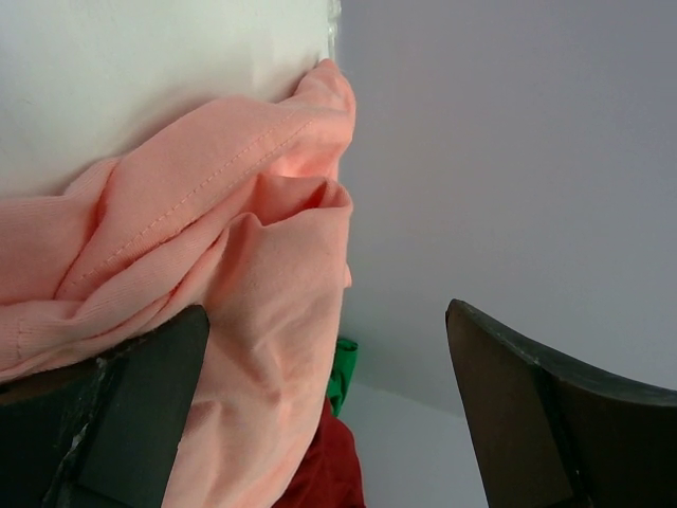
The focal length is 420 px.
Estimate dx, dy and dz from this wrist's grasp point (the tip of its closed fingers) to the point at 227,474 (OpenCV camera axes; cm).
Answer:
(-3.9, 6.7, 1.5)

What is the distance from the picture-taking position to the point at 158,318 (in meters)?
0.112

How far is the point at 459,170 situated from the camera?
34.9 cm

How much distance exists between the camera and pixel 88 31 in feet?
0.326

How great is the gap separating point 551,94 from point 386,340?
38.7cm

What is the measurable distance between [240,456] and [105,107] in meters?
0.132

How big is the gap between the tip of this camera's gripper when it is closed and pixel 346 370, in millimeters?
453

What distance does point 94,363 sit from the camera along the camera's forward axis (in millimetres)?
91

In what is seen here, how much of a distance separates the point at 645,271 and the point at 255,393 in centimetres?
36.6

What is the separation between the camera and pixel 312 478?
1.161ft

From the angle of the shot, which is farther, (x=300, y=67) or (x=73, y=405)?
(x=300, y=67)

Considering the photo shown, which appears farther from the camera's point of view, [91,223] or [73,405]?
[91,223]

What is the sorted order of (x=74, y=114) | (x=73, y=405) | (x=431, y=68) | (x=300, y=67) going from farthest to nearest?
(x=431, y=68) → (x=300, y=67) → (x=74, y=114) → (x=73, y=405)

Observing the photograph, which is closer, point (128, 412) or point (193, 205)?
point (128, 412)

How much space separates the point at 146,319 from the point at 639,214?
0.362m

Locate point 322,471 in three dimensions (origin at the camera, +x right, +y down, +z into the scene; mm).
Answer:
(-19, 217, 422)

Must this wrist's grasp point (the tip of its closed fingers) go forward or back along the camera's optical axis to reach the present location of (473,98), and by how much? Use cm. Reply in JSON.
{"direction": "forward", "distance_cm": 15.2}

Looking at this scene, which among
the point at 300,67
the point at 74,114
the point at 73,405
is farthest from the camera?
the point at 300,67

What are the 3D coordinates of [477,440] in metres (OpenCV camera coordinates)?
(0.039, 0.052, 0.117)

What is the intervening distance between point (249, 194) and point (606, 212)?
0.311 m

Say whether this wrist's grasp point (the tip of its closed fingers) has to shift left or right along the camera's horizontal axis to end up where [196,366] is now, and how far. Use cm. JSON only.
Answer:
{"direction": "left", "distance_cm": 4.2}

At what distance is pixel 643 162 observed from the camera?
29.5cm

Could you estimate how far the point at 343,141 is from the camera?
18.6cm

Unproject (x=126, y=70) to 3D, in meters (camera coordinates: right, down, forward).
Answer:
(-0.059, -0.051, 0.113)

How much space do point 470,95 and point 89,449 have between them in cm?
30.3

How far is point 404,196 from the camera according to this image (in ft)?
1.275

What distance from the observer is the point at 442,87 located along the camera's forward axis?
11.89 inches
